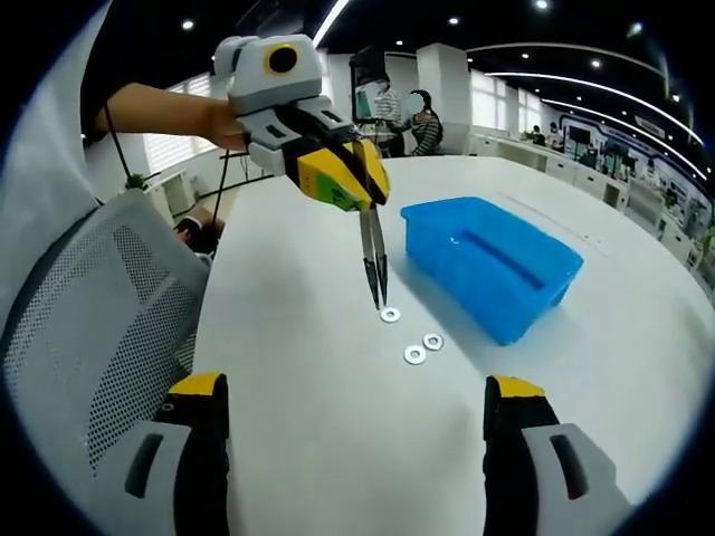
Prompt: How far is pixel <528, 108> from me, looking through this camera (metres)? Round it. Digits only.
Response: 3.80

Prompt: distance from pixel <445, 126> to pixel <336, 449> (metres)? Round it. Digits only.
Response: 2.61

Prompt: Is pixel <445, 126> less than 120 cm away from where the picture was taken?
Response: No

